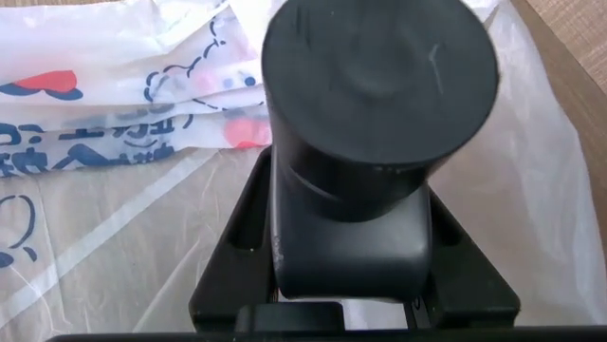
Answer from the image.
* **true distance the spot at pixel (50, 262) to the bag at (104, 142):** 6.2 cm
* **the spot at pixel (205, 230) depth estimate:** 15.7 cm
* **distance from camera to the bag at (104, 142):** 16.2 cm
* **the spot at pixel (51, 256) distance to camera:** 14.8 cm
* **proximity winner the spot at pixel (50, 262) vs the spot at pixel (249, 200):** The spot at pixel (249, 200)
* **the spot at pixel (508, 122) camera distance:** 19.7 cm
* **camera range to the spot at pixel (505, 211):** 17.6 cm
